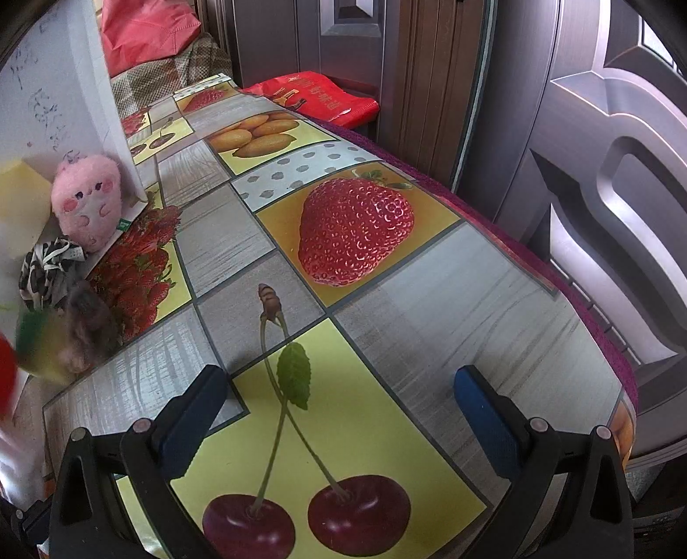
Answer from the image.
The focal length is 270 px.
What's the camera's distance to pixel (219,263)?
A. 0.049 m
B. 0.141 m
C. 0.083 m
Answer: B
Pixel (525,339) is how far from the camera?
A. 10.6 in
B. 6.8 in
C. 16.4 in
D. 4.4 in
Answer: D
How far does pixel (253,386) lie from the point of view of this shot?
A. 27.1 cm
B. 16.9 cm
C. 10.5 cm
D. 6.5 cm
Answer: C
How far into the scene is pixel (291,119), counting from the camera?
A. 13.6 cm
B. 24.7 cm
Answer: B
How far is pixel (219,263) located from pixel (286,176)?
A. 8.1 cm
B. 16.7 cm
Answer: A
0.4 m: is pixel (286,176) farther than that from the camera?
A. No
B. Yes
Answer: A
